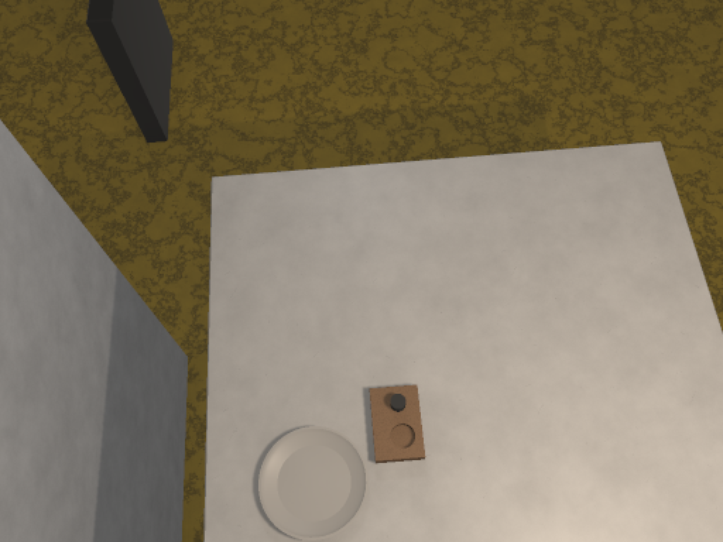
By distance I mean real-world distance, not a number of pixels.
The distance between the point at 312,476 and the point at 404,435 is 13.0 cm.
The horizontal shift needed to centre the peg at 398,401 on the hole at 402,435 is 4.2 cm.
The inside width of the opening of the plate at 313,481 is 13.4 cm.
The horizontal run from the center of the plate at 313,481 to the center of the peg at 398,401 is 14.6 cm.
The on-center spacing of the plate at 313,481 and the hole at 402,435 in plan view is 12.8 cm.
